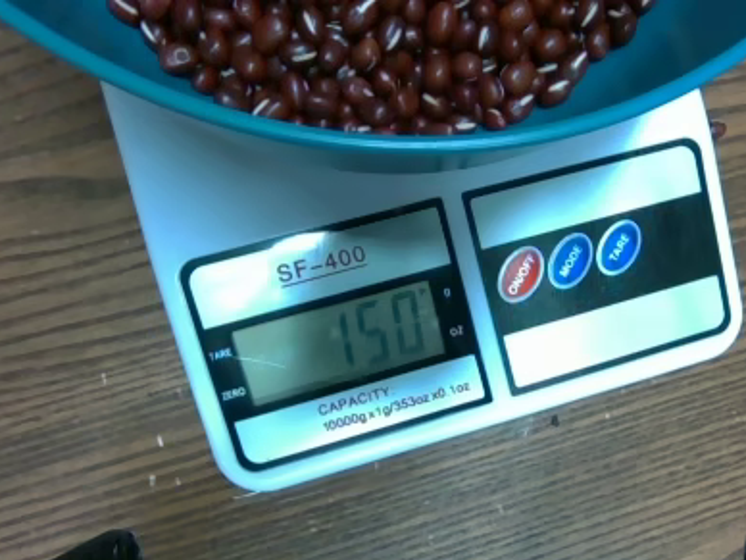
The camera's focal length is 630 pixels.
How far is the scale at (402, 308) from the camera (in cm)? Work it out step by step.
Physical size ≈ 15.1 cm
Edge pixels: (162, 295), (712, 142)
Size in the image = √((712 - 162)² + (295 - 142)²) = 571 px
Depth = focal length · physical size / size in the image = 630 · 15.1 / 571 = 16.7 cm
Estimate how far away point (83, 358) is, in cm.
16.9
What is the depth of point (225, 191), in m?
0.15
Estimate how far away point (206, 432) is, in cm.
15.9
